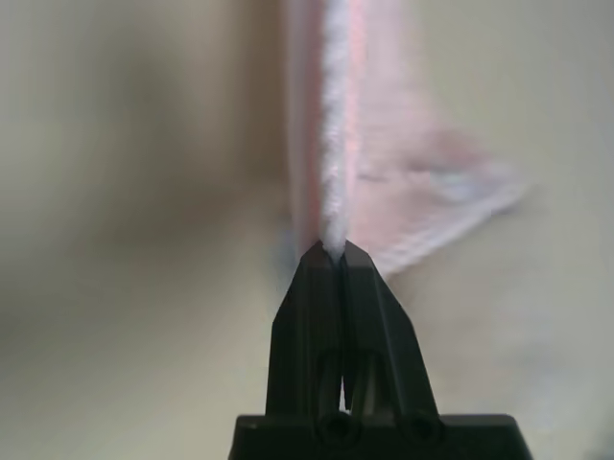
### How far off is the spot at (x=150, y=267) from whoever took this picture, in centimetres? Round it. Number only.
18

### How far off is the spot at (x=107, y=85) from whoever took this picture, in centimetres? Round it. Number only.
17

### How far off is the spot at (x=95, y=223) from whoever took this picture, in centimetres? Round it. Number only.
17

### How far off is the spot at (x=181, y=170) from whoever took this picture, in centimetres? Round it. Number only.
19

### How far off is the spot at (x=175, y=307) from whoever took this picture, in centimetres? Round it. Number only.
18

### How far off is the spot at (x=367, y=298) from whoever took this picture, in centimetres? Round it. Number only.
9

